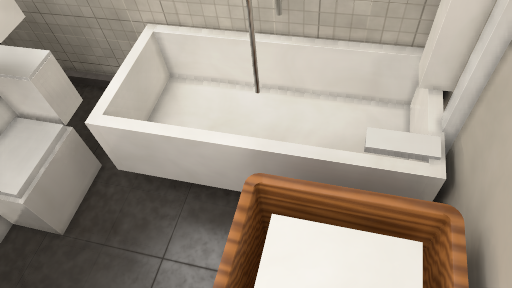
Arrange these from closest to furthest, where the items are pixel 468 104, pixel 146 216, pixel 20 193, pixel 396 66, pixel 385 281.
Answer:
pixel 385 281 < pixel 468 104 < pixel 20 193 < pixel 396 66 < pixel 146 216

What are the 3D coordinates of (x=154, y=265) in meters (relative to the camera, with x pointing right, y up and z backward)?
(-0.491, -0.588, -1.840)

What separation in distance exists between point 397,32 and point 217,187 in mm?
1190

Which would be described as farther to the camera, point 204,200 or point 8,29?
point 204,200

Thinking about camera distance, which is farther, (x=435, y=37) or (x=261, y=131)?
(x=261, y=131)

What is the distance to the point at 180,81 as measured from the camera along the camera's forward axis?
2313 millimetres

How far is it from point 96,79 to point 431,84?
205.6cm

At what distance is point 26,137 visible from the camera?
73.27 inches

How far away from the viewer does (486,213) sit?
1.12 meters

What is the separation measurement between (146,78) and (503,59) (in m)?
1.64

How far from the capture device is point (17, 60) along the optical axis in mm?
1739

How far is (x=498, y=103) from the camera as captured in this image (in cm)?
115.8

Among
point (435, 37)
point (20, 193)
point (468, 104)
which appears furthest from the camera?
point (20, 193)

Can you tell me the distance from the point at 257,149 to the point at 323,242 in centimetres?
55.2

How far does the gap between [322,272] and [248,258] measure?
320 mm

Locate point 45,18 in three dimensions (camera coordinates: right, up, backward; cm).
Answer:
(-126.6, 75.5, -228.6)

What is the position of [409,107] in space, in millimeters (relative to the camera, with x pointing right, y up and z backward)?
(824, 196, -2041)

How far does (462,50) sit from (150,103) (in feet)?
5.13

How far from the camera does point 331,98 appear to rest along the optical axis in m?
2.13

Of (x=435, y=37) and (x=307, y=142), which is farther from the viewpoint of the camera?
(x=307, y=142)

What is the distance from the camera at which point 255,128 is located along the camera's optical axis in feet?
6.72

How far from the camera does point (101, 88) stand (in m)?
2.60

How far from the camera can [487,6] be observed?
1.30 meters
